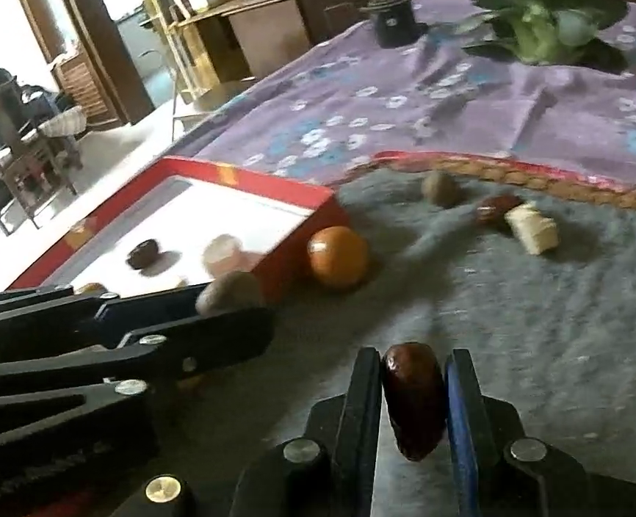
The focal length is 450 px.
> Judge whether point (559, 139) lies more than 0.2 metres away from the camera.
yep
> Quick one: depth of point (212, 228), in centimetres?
34.3 centimetres
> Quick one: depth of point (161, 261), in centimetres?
33.2 centimetres
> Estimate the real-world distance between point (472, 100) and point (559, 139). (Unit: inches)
4.2 inches
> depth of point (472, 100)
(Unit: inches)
14.5 inches
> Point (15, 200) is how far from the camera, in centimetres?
315.3 centimetres
